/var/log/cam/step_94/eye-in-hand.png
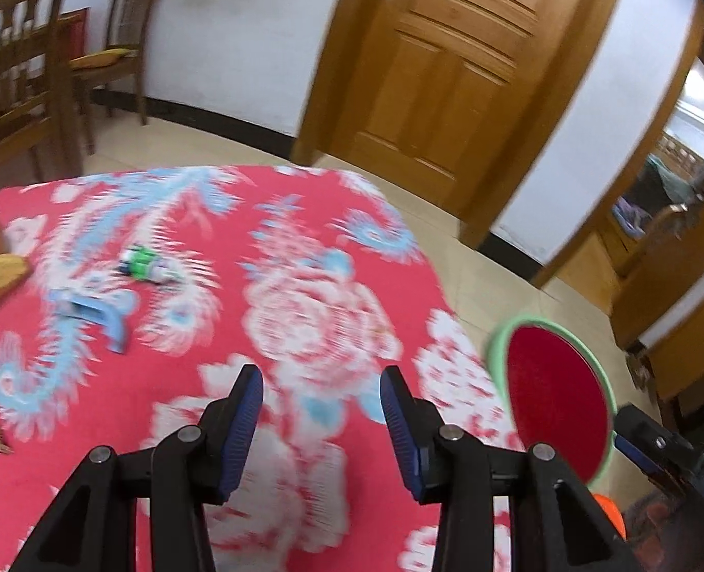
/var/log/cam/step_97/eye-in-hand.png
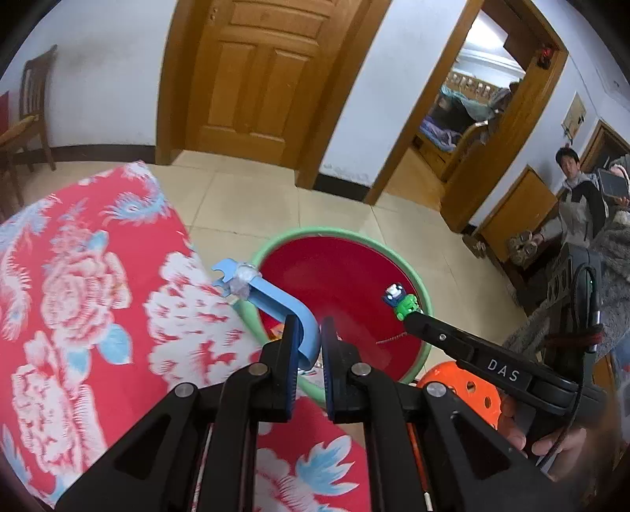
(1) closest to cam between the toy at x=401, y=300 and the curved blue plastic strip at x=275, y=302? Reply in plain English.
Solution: Out of the toy at x=401, y=300 and the curved blue plastic strip at x=275, y=302, closest to the camera is the curved blue plastic strip.
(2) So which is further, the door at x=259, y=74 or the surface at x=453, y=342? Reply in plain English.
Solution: Of the door at x=259, y=74 and the surface at x=453, y=342, the one sitting further away is the door at x=259, y=74.
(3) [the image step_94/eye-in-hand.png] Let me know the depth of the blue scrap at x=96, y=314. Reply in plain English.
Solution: The range from the camera to the blue scrap at x=96, y=314 is 16.3 centimetres.
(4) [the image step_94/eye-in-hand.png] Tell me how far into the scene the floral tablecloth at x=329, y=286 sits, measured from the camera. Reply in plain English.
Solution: The camera sees the floral tablecloth at x=329, y=286 at a depth of 26.2 centimetres.
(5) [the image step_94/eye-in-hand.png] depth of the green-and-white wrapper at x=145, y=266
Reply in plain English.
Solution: The z-distance from the camera to the green-and-white wrapper at x=145, y=266 is 19.4 centimetres.
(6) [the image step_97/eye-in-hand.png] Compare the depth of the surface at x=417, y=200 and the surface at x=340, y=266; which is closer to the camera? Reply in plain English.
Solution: Comparing the surface at x=417, y=200 and the surface at x=340, y=266, the smaller distance from the camera belongs to the surface at x=340, y=266.
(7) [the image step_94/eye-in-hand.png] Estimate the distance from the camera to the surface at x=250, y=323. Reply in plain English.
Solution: The surface at x=250, y=323 sits 21.5 centimetres from the camera.
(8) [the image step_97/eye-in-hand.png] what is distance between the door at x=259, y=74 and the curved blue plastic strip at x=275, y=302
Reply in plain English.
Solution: The distance of the door at x=259, y=74 from the curved blue plastic strip at x=275, y=302 is about 141.8 centimetres.
